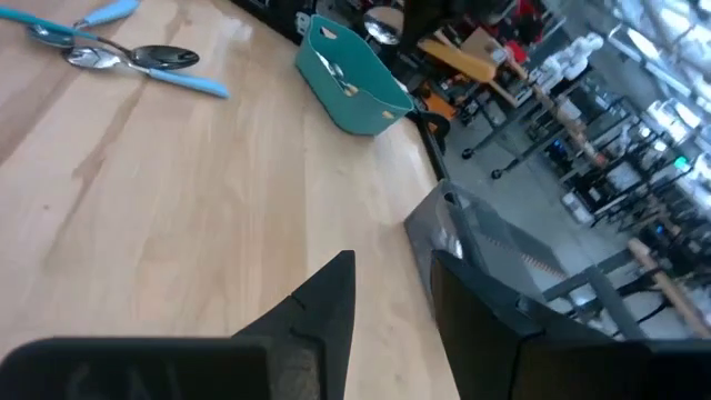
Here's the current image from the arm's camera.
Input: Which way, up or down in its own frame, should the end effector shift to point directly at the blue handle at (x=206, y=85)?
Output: Up
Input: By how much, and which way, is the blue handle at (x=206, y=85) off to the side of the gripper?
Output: Left: 18.2 cm
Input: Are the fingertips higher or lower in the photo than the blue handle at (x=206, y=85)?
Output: Lower
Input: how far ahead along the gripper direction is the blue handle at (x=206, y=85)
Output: 32.6 cm
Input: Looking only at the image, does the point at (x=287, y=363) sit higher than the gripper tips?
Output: No
